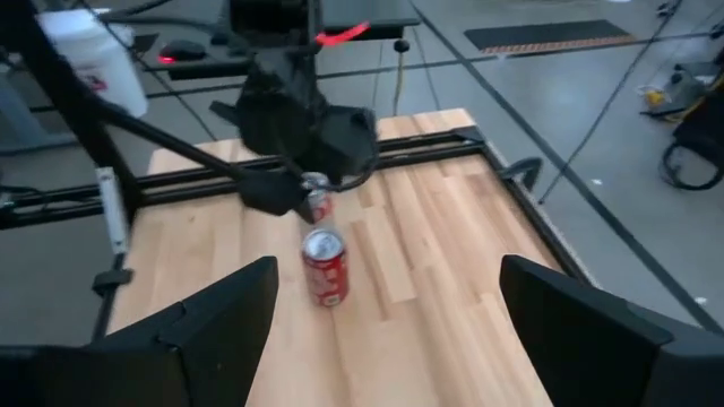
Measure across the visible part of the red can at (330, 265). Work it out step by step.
Actual size ~ 5.6 cm
Opposite edges: (306, 269), (346, 264)
Apparent size = sqrt((346 - 306)**2 + (269 - 264)**2) = 40 px
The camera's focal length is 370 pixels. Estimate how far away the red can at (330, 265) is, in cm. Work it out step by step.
Distance = focal length * actual size / apparent size = 370 * 5.6 / 40 = 51.8 cm
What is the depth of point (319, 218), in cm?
61.0
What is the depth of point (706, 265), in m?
1.645
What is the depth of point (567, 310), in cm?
7.7
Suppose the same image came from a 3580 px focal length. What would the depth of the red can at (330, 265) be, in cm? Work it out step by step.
Distance = focal length * actual size / apparent size = 3580 * 5.6 / 40 = 501.2 cm
